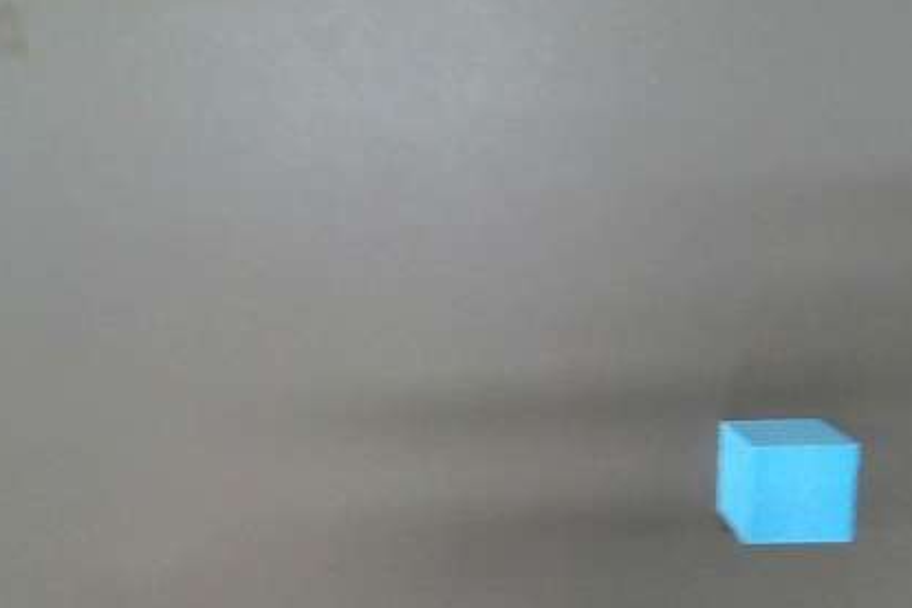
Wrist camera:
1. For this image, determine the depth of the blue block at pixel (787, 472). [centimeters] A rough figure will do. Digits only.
49
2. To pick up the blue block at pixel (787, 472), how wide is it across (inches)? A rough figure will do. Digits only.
3
